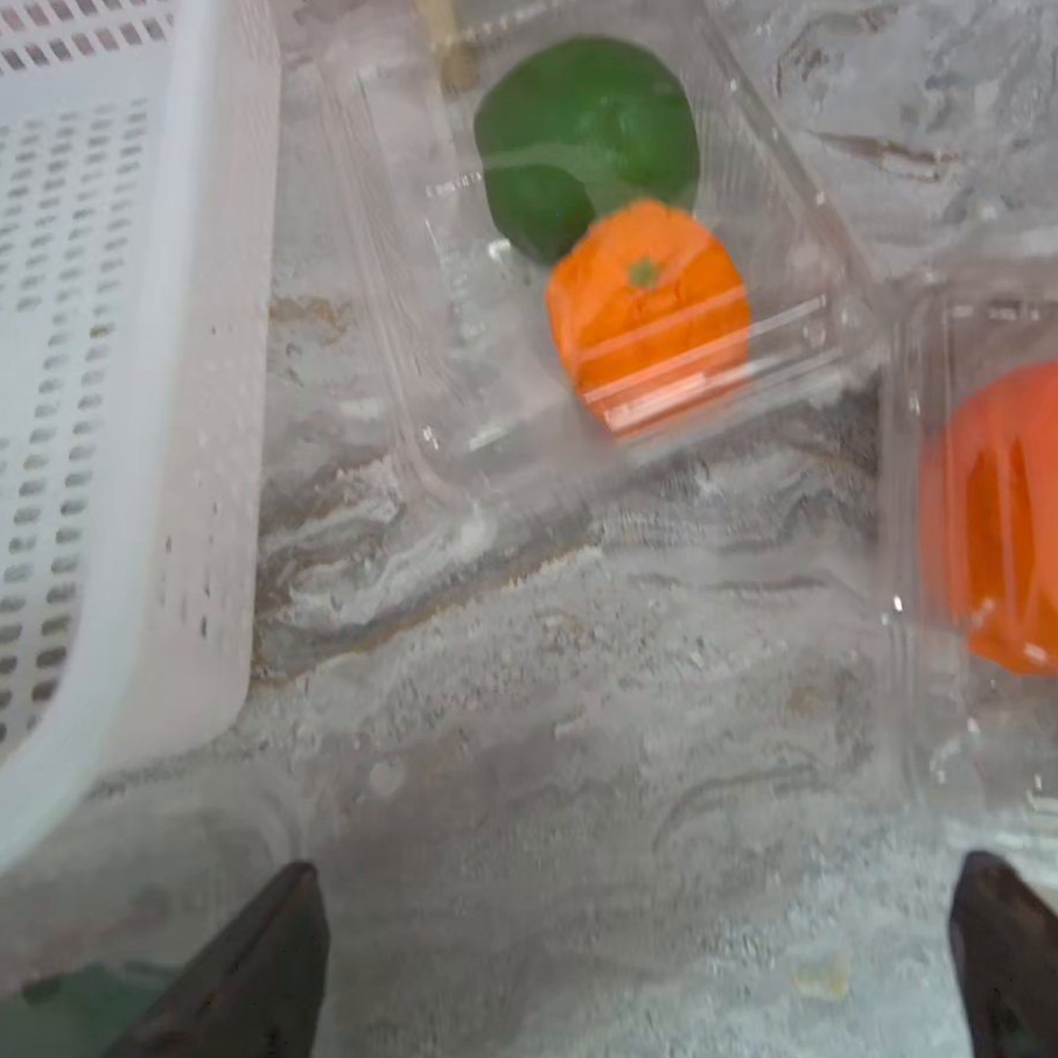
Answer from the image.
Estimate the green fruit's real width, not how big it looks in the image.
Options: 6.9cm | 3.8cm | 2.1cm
6.9cm
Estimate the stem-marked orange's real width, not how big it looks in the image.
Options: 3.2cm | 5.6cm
5.6cm
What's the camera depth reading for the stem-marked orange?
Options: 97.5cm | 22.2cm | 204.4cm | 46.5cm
22.2cm
